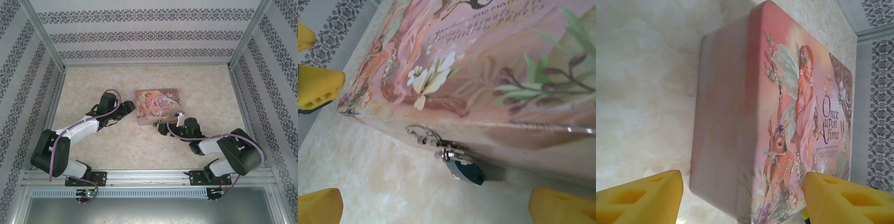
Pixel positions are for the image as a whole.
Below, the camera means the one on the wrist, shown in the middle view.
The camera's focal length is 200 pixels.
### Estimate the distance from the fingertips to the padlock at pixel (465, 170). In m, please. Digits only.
0.038

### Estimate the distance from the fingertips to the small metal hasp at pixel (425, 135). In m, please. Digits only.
0.035

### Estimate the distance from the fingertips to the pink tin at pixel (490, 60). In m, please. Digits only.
0.065

